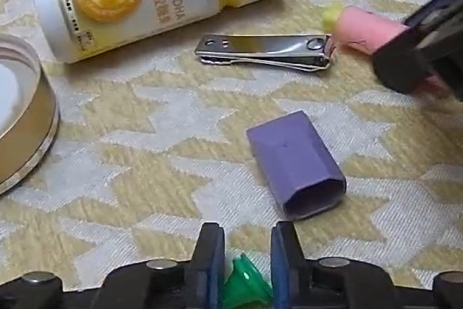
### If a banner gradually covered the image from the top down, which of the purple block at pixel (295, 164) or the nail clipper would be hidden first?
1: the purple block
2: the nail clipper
2

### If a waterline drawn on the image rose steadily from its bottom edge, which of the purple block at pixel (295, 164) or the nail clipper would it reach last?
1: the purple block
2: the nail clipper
2

